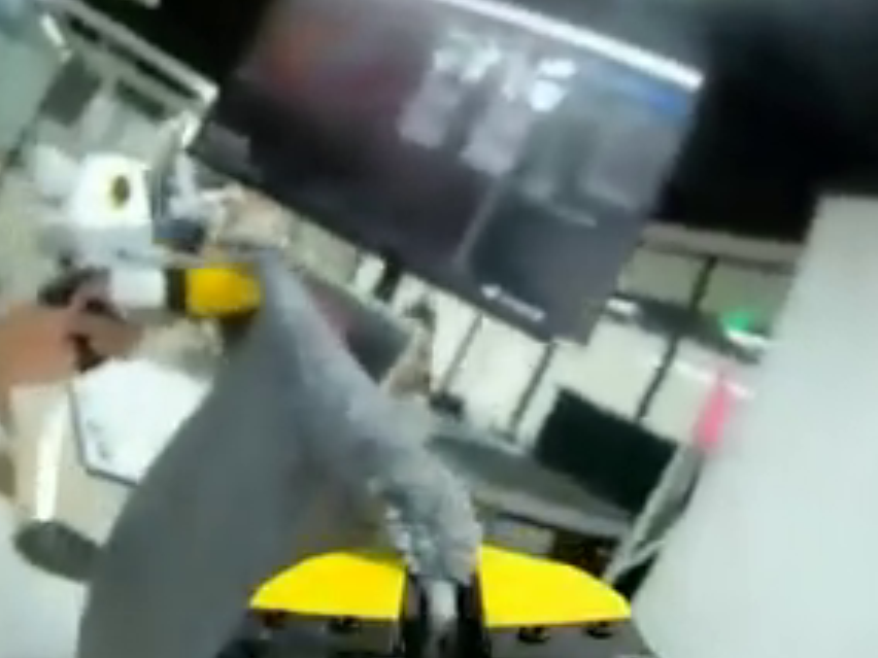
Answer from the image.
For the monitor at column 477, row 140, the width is 343 millimetres.
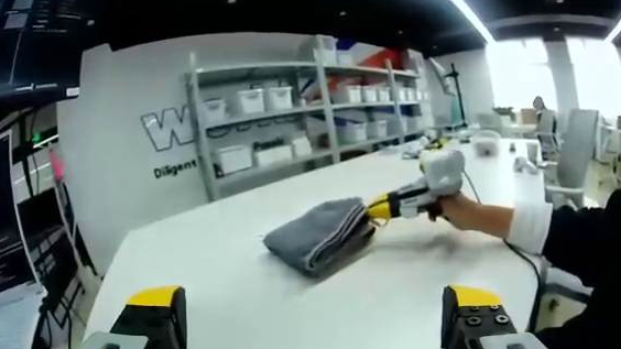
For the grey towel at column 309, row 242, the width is 174 millimetres.
